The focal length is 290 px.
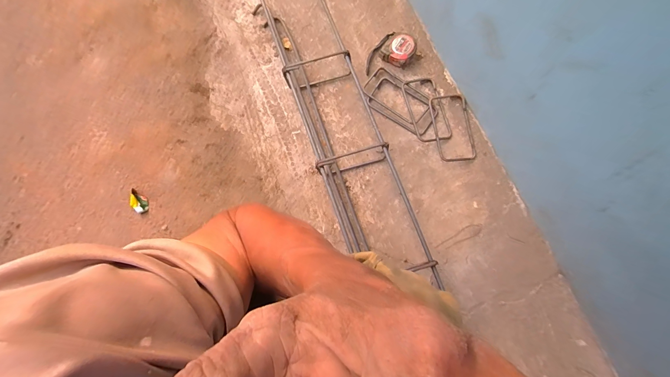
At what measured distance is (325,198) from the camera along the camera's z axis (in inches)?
24.99

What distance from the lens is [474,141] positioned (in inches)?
24.77

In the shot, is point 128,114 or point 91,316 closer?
point 91,316

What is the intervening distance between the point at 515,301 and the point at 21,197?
1.057 metres

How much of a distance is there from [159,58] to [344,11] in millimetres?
466

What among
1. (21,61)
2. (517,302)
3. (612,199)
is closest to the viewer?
(612,199)

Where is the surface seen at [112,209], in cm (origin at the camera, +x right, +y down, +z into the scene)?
(-47.9, 4.5, 63.2)

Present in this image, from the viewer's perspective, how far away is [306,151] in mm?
660

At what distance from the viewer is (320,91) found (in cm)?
68.5

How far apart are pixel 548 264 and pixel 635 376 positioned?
0.702ft

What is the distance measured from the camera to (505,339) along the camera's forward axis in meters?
0.560

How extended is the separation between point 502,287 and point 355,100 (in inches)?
19.49

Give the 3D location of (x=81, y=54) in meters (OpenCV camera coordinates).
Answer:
(-0.617, -0.326, 0.716)

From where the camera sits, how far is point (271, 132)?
67.6 centimetres

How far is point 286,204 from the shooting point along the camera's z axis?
2.095 ft

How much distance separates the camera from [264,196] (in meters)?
0.645

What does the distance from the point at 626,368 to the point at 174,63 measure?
1.122 meters

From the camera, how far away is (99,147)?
0.663 m

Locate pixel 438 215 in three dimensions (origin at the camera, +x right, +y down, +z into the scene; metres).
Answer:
(0.214, 0.055, 0.610)

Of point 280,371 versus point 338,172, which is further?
point 338,172

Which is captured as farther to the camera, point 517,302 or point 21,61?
point 21,61

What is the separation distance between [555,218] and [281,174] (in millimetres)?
548

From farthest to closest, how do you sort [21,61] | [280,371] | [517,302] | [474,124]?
[21,61] > [474,124] > [517,302] > [280,371]
